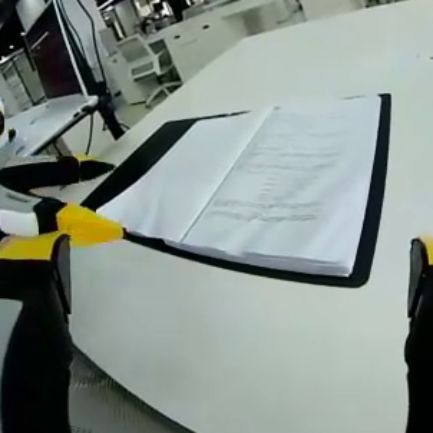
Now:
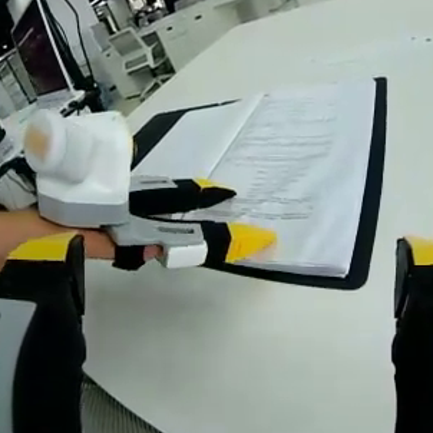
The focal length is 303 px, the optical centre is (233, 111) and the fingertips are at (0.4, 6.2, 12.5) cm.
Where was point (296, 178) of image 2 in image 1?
[304, 185]
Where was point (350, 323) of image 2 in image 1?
[354, 318]
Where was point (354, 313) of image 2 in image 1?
[358, 309]
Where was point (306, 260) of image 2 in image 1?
[312, 260]
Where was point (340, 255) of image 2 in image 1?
[344, 256]
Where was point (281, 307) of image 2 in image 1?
[286, 303]
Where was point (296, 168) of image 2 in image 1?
[304, 176]
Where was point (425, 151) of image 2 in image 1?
[425, 163]
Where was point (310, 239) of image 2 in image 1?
[316, 241]
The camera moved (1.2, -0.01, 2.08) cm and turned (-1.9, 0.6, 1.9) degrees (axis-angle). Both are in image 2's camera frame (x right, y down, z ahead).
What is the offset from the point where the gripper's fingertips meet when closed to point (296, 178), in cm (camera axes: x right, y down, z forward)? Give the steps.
Same point in image 1: (304, 185)
Lens distortion: small
Corrected for the turn = (304, 185) rotated by (1.9, -0.6, -1.9) degrees = (302, 172)
Parallax in x = 302 - 296 = 6 px, too small to triangulate
Depth: about 29.7 cm
Right of the camera: about 6.3 cm
Down from the camera: about 6.8 cm
Offset = (right, down, depth) - fingertips = (6.3, 6.8, 29.7) - (0.4, 6.2, 12.5) = (5.9, 0.6, 17.2) cm
Would closing now pinch that exact spot? no
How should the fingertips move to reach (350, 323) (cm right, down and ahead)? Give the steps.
Same point in image 1: (354, 318)
Lens distortion: significant, but it mostly cancels in the depth
Corrected for the turn = (354, 318) rotated by (1.9, -0.6, -1.9) degrees = (354, 299)
Parallax in y = 299 - 323 = -24 px
Pixels from centre = 299 - 111 = 188 px
Depth = (focal length * move down - pixels from centre * move ahead) / parallax = (303 * (-0.01) - 188 * 2.08) / (-24) = (-3.03 - 391.04) / (-24) = -394.07 / (-24) = 16.4 cm
Right of the camera: about 8.3 cm
Down from the camera: about 15.0 cm
Offset = (right, down, depth) - fingertips = (8.3, 15.0, 16.4) - (0.4, 6.2, 12.5) = (7.9, 8.8, 3.9) cm
Would closing now pinch that exact spot? no
